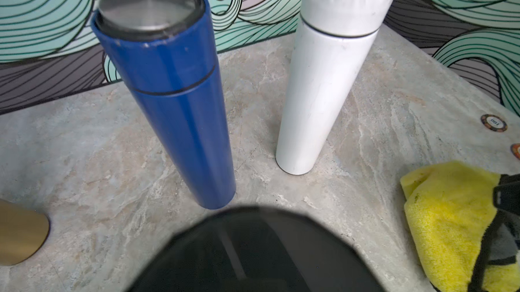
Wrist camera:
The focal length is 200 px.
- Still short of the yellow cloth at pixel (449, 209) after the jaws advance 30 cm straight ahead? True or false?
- False.
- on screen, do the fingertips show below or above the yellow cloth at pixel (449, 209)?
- Below.
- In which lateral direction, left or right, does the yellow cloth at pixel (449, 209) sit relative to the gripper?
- Right.
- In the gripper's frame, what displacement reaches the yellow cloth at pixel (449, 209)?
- 23.9 cm right; 6.3 cm down; 13.0 cm forward.
